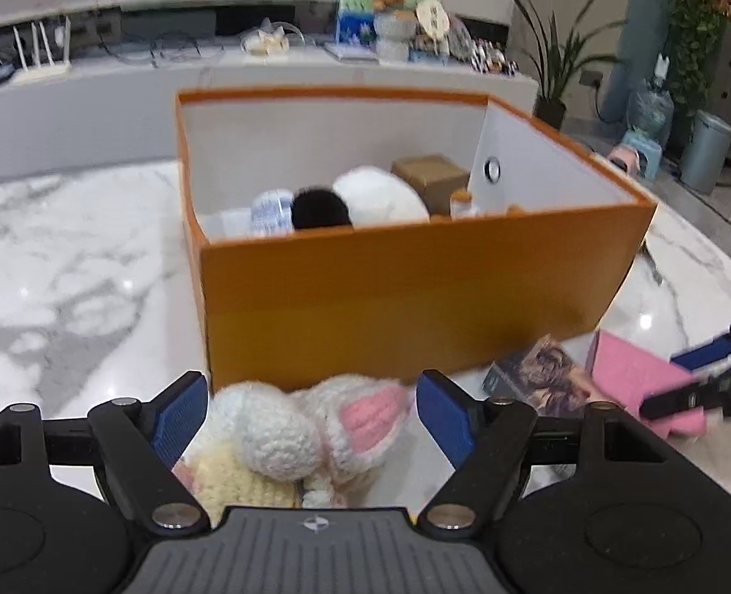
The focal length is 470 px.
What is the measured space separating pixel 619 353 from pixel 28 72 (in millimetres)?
1534

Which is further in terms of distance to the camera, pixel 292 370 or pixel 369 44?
pixel 369 44

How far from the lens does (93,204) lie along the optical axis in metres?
0.358

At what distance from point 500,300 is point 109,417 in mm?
201

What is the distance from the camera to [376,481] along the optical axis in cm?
21.5

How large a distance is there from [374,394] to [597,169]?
0.234 m

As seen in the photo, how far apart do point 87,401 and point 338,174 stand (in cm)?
26.1

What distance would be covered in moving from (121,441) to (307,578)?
0.152 feet

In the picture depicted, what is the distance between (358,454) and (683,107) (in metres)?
2.794

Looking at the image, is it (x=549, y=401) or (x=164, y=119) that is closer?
(x=549, y=401)

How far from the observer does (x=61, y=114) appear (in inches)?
41.18

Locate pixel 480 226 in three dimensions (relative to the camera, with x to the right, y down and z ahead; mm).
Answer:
(51, -30, 200)

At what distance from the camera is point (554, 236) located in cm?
22.7

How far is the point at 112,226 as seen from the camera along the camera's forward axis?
13.31 inches

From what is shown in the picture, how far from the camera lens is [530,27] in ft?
5.273

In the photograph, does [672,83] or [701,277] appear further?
[672,83]

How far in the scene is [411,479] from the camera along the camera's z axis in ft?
0.717

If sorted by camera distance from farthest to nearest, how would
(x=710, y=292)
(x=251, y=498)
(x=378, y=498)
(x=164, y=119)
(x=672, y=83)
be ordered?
(x=672, y=83) → (x=164, y=119) → (x=710, y=292) → (x=378, y=498) → (x=251, y=498)

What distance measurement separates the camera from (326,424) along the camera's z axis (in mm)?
153

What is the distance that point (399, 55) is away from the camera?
1413 millimetres

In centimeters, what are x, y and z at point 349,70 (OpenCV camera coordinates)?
(-3.6, -68.7, 130.8)

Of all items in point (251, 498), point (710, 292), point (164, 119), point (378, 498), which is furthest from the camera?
point (164, 119)

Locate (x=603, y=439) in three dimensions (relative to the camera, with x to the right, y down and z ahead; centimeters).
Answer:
(4.7, 2.8, 8.1)
